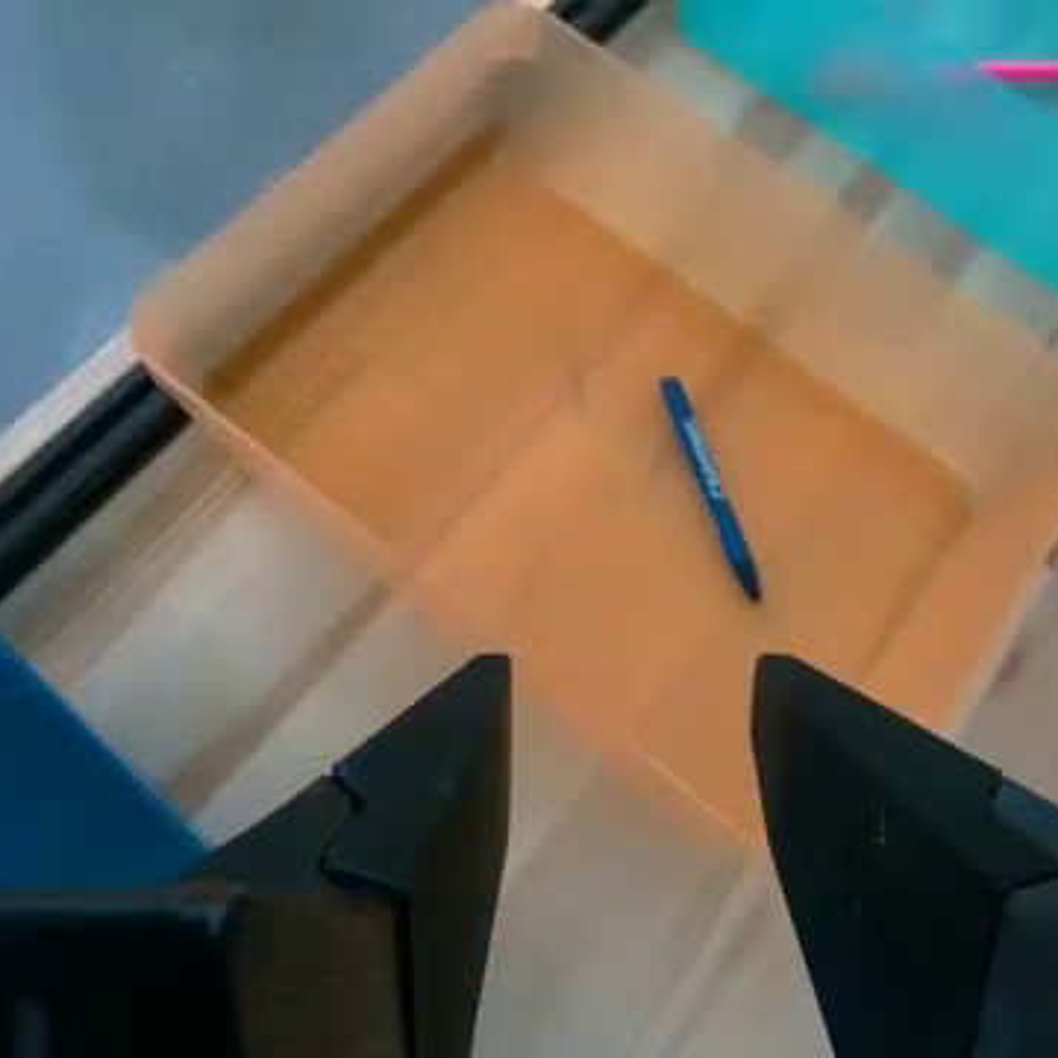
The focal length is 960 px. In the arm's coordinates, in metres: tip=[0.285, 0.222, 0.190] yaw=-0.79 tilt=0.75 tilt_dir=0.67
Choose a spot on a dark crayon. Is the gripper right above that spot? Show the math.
Dark crayon: pixel (709, 486)
Going straight down, the gripper lands at: (536, 848)
Gap right in the picture ≈ 0.061 m
Gap up in the picture ≈ 0.123 m
Picture right, in the arm's axes = (cos(yaw), sin(yaw)) = (cos(-0.79), sin(-0.79)) = (0.704, -0.710)
Picture up, in the arm's axes = (-sin(yaw), cos(yaw)) = (0.710, 0.704)
Move = gap right × picture right + gap up × picture up = 0.061 × (0.704, -0.710) + 0.123 × (0.710, 0.704) = (0.130, 0.043) m
New position = tip + move = (0.285, 0.222) + (0.130, 0.043) = (0.415, 0.265) m
Distance to move = √(0.130² + 0.043²) = 0.137 m
Lined up (within 0.02 m)? 0.137 ≥ 0.02, so no
